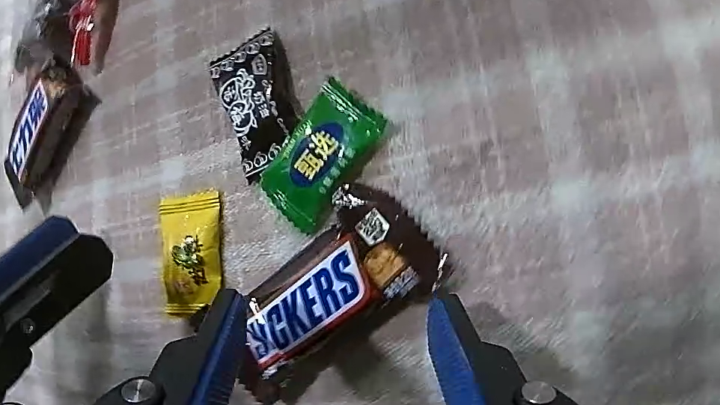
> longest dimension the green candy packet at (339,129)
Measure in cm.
4.5 cm end to end.
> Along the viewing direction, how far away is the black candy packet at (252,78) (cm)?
Around 15.5 cm.
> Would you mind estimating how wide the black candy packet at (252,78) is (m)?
Maybe 0.024 m.
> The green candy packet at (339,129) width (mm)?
22 mm or so.
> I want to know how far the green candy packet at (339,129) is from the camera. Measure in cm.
The camera is 14.2 cm from the green candy packet at (339,129).
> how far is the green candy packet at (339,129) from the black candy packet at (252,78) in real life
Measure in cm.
3.8 cm
